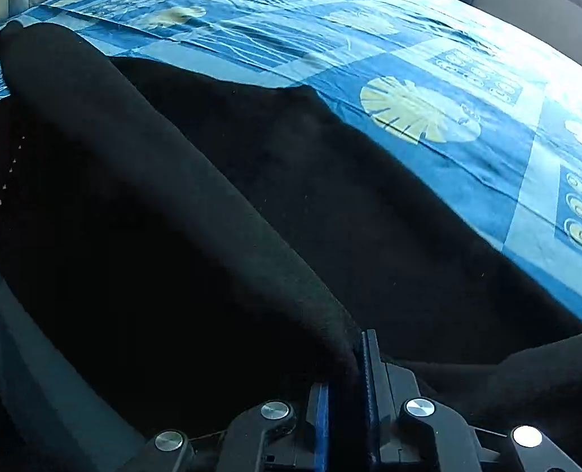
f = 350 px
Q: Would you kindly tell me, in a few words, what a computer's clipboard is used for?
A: Temporarily holding copied or cut data.
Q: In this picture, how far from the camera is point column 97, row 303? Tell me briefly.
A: Somewhere near 0.128 m.
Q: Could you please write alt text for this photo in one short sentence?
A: A gripper holds a bunched-up piece of dark fabric over a blue patterned sheet.
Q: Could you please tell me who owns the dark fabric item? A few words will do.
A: The photo can't show that.
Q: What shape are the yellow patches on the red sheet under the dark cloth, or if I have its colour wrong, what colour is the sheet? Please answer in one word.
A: Blue
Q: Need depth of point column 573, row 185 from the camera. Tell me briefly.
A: About 0.274 m from the camera.
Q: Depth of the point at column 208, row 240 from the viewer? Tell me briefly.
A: Looks like 0.105 m.
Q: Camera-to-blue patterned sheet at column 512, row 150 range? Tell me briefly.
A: Maybe 0.292 m.
